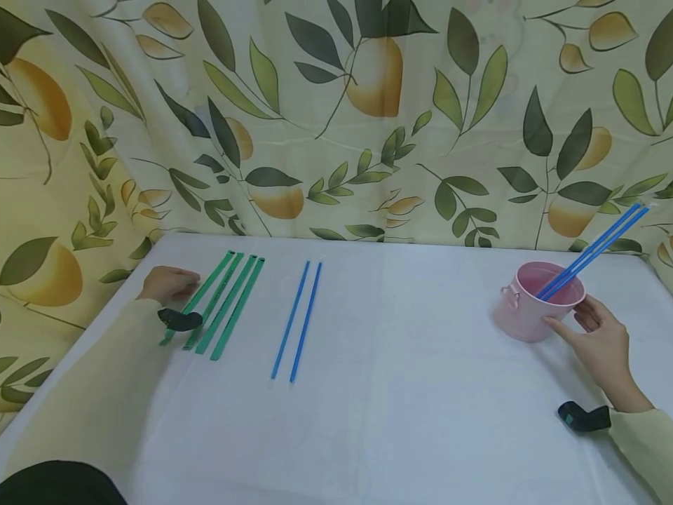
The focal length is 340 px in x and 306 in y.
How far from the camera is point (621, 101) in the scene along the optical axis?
0.442 meters

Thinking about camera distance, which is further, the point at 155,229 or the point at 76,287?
the point at 155,229

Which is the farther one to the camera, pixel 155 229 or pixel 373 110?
pixel 155 229

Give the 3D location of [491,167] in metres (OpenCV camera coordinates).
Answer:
(0.255, -0.155, 0.538)

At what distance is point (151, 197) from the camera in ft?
2.254

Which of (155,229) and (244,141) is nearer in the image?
(244,141)

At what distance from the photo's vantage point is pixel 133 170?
2.110 ft

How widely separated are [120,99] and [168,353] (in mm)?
442

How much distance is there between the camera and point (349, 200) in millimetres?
636

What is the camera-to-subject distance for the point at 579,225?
1.997ft

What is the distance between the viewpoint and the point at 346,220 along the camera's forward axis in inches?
26.39

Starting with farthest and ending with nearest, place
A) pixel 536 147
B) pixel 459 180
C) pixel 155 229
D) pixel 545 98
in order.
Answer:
pixel 155 229 > pixel 459 180 > pixel 536 147 > pixel 545 98

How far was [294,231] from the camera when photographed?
713mm

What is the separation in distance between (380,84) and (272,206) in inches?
12.23

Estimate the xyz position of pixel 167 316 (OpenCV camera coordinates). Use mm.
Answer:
(-238, 100, 492)

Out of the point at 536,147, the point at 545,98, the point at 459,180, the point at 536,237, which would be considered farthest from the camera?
the point at 536,237

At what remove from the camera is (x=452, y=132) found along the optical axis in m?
0.506

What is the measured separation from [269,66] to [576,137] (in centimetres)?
46.6

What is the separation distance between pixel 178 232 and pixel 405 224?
0.500m

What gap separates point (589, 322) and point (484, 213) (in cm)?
25.8

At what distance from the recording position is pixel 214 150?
604mm

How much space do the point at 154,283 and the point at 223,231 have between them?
9.49 inches

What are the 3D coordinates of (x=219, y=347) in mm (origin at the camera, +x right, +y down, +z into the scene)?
(-181, 164, 535)
